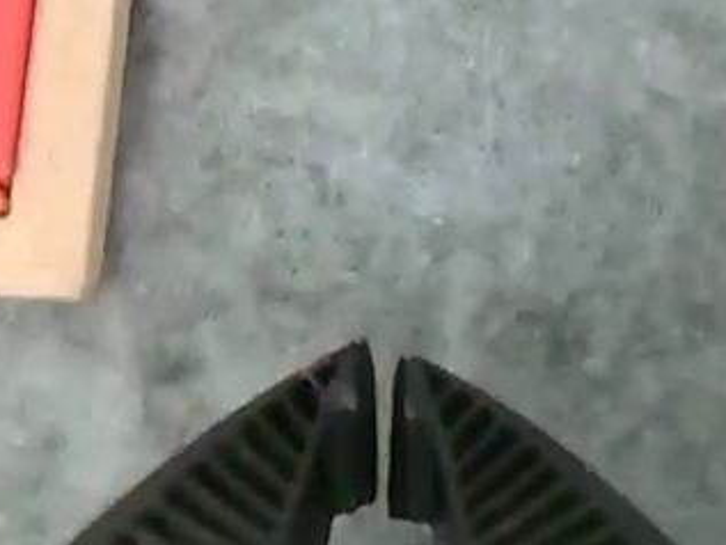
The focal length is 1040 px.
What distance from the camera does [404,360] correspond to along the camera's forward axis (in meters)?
0.126

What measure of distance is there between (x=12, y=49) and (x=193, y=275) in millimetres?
37

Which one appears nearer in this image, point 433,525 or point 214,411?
point 433,525

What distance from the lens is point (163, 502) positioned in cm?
9.9

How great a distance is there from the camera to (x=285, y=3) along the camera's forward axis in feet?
0.476

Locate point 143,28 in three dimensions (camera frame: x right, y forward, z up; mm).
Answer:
(-30, 144, 34)

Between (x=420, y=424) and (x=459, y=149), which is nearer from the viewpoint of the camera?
(x=420, y=424)

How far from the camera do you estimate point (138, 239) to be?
14.2cm

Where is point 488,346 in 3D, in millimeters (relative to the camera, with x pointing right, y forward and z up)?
(17, 143, -10)

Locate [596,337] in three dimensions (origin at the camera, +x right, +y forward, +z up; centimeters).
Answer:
(3.2, 14.4, -0.9)

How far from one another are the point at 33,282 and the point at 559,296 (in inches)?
2.72

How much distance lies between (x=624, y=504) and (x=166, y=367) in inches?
2.62

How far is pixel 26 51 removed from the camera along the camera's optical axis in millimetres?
133

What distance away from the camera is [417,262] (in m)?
0.143

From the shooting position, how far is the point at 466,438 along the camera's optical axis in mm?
113

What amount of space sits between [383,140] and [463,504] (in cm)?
5.9

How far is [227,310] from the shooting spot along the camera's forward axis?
0.466ft

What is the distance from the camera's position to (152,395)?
0.141 m

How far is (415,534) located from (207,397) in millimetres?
33

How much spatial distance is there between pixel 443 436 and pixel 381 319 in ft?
0.106

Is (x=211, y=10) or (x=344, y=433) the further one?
(x=211, y=10)
